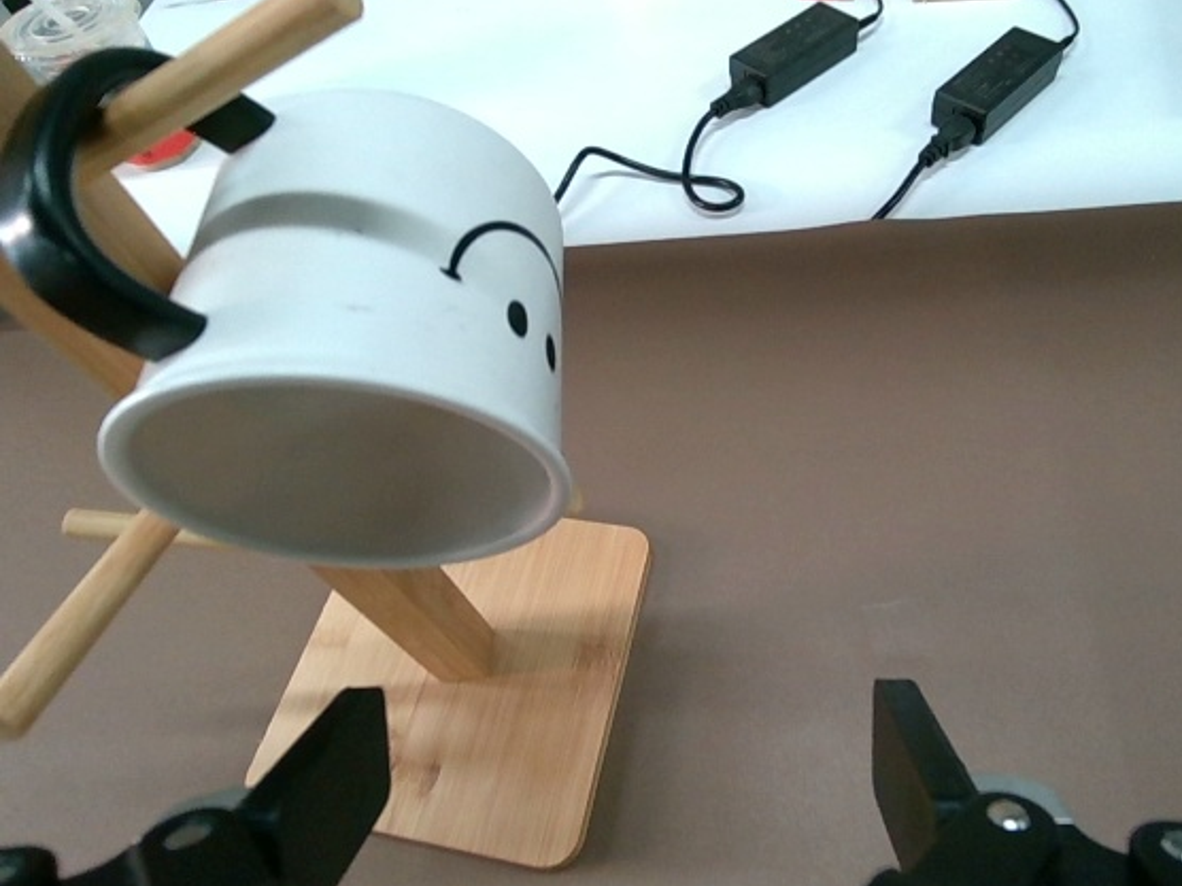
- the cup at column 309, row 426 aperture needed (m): 0.089
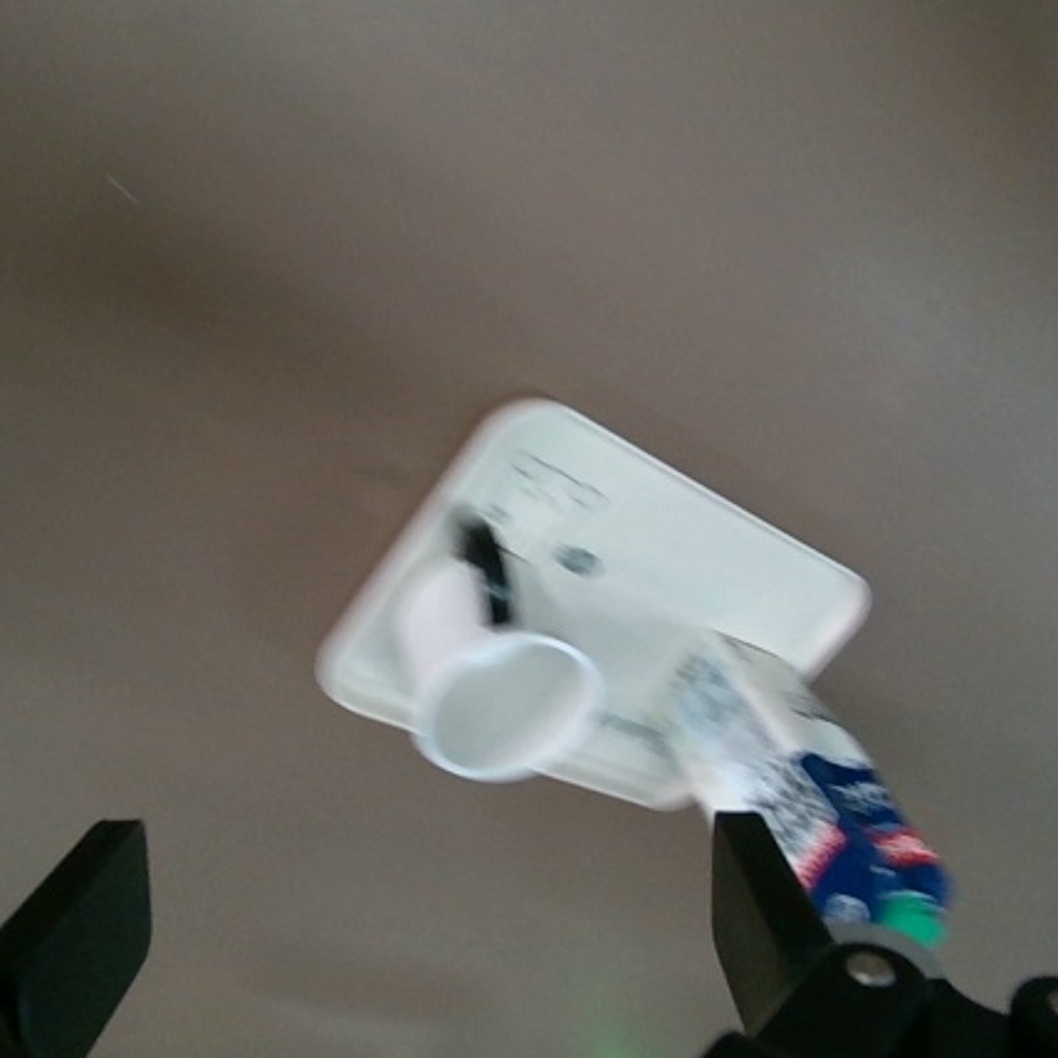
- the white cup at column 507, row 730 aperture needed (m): 0.081
